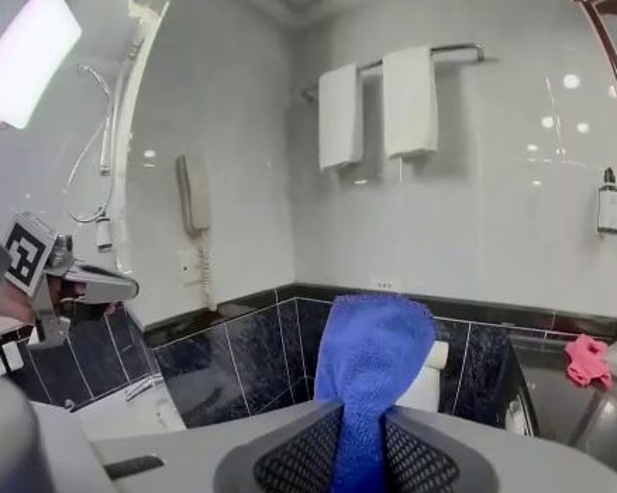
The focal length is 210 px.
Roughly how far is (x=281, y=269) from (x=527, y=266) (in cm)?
83.1

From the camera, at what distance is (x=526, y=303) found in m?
0.36

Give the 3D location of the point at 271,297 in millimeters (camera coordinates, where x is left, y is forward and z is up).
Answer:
(147, 812, -192)

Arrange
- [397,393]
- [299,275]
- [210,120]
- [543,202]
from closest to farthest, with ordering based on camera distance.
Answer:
[397,393] < [543,202] < [210,120] < [299,275]

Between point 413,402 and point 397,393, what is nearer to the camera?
point 397,393

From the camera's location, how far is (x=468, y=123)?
0.47 meters

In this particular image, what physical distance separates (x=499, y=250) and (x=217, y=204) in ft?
2.70

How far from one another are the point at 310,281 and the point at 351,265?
8.04 inches

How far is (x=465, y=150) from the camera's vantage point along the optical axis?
47.6 centimetres

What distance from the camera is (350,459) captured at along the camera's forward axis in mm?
70

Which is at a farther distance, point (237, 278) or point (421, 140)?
point (237, 278)

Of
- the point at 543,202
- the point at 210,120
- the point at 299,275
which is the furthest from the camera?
the point at 299,275

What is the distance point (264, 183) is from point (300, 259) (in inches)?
12.69

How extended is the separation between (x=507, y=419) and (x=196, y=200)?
0.94 meters

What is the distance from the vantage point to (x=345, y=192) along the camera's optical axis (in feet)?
2.39

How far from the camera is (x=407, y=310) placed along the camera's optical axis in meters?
0.10

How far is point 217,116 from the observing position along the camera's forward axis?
2.163 ft

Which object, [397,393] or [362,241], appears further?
[362,241]

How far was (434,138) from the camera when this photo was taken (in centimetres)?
46.9

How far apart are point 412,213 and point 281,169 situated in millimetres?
538

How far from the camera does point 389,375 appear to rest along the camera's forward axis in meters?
0.08

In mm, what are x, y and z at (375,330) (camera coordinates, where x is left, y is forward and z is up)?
(-33, 99, -43)

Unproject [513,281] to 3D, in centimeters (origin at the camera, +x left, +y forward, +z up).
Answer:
(-53.4, 39.3, -6.6)
